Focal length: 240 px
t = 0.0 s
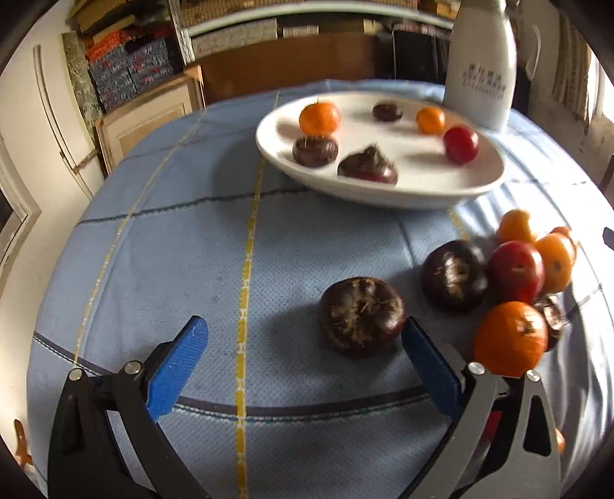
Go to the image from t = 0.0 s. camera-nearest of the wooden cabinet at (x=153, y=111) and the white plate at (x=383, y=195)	white plate
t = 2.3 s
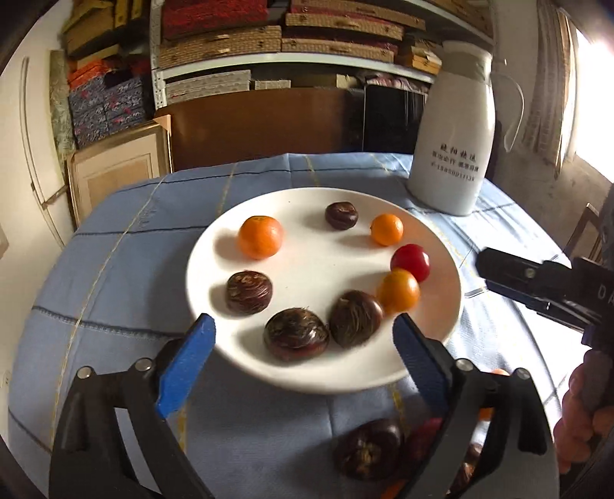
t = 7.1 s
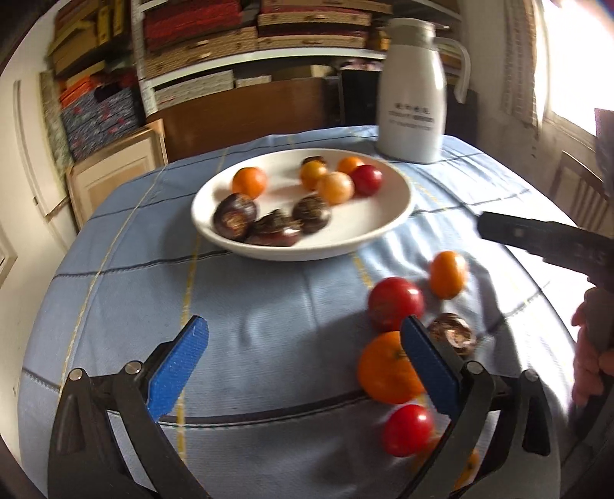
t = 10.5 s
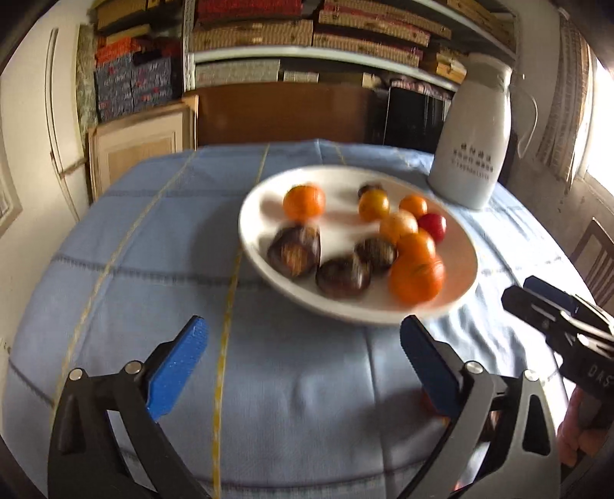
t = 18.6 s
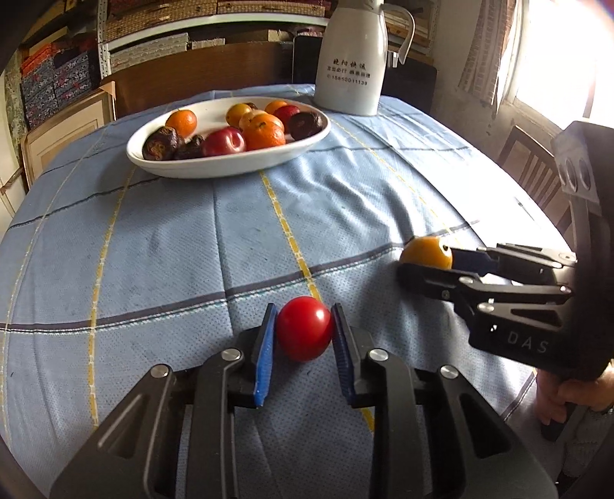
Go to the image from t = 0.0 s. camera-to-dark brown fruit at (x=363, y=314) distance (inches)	4.0
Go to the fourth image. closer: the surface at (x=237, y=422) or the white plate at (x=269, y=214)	surface at (x=237, y=422)
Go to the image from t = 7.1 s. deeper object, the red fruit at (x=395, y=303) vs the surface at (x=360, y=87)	surface at (x=360, y=87)
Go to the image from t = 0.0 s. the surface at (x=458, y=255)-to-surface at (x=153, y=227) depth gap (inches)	3.1
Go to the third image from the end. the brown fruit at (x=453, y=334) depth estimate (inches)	5.0
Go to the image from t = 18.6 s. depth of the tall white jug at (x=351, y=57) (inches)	12.4
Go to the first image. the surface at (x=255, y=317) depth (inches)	5.1
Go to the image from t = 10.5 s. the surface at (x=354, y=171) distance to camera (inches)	12.9
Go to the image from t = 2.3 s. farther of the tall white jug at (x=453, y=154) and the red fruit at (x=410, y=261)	tall white jug
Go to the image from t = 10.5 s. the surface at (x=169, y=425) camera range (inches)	4.2
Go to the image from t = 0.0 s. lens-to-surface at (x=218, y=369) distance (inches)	4.4
